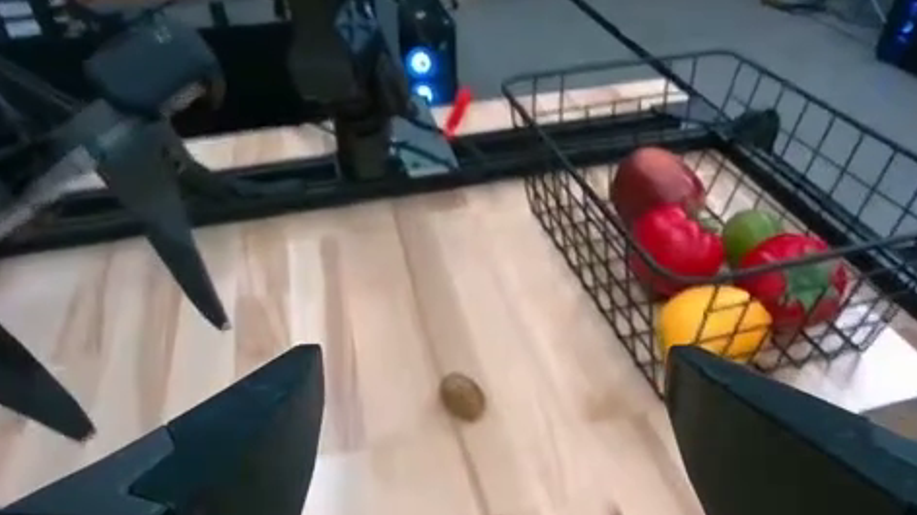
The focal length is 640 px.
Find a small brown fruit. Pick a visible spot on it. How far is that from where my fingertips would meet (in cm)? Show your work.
Where the fingertips would meet: at (514, 380), depth ≈ 10.9 cm
Small brown fruit: at (461, 391), depth ≈ 40.6 cm
Forward = object depth - fingertip depth = 40.6 - 10.9 = 29.7 cm
Right of the fingertips ≈ -0.5 cm
Down from the fingertips ≈ 5.7 cm
Distance = sqrt(forward^2 + right^2 + down^2) = sqrt(29.7^2 + (-0.5)^2 + 5.7^2) = 30.2 cm
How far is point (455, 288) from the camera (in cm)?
50.7
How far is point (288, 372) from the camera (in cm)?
9.3
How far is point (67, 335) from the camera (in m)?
0.48
